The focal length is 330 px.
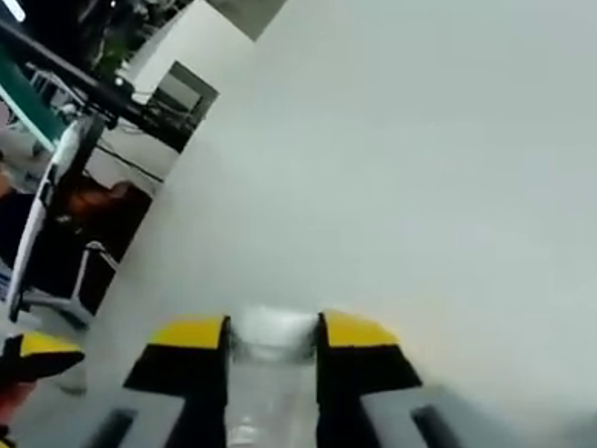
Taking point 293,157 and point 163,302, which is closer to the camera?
point 293,157

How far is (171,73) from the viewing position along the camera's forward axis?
1.504m

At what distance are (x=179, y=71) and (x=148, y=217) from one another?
145.1cm

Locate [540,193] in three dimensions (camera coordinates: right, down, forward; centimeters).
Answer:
(11.3, -0.9, 11.8)

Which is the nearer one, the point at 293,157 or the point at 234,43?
the point at 293,157

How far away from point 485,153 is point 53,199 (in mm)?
390

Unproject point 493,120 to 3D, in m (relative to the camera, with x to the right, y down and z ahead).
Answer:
(0.107, -0.051, 0.146)

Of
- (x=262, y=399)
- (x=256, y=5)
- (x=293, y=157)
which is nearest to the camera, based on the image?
(x=262, y=399)

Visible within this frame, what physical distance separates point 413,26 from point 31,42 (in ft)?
1.683

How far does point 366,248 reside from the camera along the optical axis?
6.88 inches

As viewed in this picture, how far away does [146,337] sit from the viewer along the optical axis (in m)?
0.286

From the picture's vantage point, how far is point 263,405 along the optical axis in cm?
17.2

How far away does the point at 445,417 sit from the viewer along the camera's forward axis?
54 mm

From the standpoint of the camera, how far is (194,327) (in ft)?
0.321

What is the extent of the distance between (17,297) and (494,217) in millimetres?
471

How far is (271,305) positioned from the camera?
203 mm

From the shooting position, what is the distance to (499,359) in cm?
10.7

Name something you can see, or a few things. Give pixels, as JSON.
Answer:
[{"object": "clear plastic bottle", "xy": [268, 431]}]
